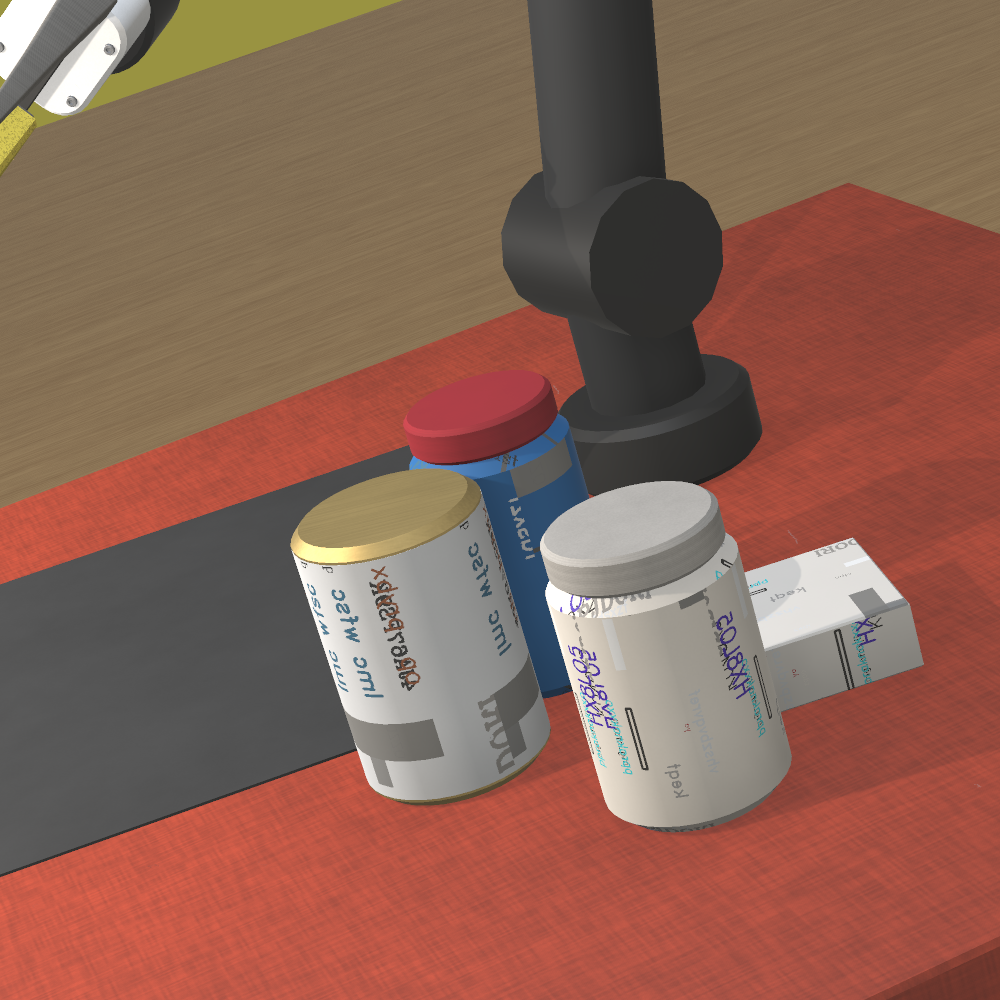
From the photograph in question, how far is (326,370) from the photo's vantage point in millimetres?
3530

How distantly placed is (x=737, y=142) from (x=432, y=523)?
3.121m

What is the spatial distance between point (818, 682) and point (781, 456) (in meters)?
0.246

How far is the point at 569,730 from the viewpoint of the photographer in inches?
40.36

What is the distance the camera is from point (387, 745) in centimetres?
99.0

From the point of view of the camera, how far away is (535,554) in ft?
3.361

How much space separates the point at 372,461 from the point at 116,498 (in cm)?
15.2

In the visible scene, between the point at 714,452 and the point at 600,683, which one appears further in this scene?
the point at 714,452

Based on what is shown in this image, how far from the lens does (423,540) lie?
95.6 centimetres

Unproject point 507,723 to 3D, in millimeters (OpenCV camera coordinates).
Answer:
(3, 84, 990)

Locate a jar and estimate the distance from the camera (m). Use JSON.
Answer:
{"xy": [665, 656], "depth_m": 0.897}

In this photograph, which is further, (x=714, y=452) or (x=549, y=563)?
(x=714, y=452)

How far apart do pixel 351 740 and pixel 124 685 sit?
0.156 metres

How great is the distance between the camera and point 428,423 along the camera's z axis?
1023 millimetres

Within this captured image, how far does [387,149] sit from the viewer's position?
4561 mm

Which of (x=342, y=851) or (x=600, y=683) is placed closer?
(x=600, y=683)

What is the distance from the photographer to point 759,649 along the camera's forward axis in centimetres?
92.3

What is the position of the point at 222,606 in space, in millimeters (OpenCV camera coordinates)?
(-129, 50, 1232)
